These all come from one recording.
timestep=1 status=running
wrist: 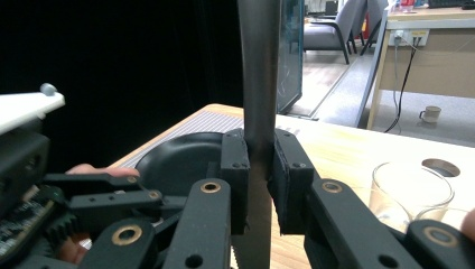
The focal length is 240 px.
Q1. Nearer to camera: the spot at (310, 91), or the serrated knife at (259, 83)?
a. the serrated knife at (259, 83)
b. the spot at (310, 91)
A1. a. the serrated knife at (259, 83)

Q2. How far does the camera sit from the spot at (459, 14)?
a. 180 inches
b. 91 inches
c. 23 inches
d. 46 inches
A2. d. 46 inches

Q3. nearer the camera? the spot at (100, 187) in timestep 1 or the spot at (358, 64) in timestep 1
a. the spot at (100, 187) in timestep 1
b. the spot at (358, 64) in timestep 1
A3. a. the spot at (100, 187) in timestep 1

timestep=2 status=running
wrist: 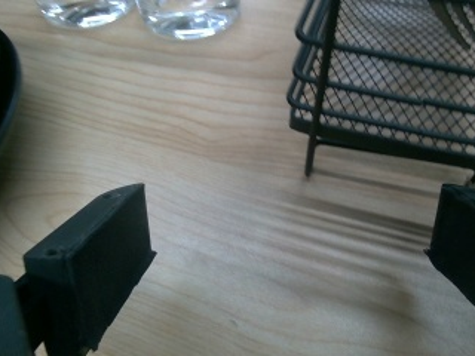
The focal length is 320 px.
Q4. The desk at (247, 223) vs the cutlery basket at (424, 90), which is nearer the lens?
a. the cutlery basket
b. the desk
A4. b. the desk

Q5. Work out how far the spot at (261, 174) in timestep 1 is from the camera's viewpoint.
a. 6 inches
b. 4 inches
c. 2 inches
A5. b. 4 inches

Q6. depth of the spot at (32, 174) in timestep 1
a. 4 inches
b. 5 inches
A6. b. 5 inches

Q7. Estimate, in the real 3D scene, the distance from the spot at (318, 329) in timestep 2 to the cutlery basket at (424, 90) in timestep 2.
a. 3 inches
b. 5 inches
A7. b. 5 inches

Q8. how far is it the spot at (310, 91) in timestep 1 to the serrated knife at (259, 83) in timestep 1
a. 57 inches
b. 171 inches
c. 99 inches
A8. c. 99 inches

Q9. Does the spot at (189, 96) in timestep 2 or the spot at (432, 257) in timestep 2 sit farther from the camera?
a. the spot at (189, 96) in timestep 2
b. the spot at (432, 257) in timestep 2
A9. a. the spot at (189, 96) in timestep 2

